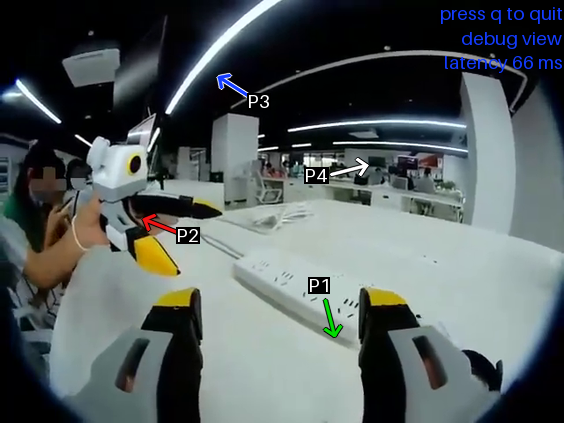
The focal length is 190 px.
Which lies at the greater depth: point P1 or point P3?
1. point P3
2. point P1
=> 1.
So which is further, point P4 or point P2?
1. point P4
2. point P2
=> 1.
